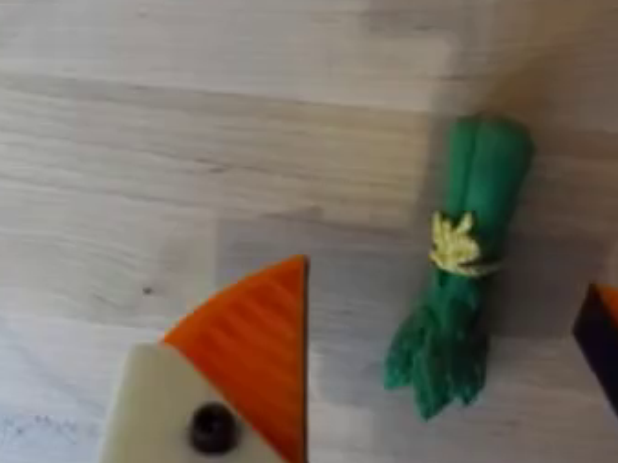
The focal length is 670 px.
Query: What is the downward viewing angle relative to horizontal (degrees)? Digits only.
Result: 73
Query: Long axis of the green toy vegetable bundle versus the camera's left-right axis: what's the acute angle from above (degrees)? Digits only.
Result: 84
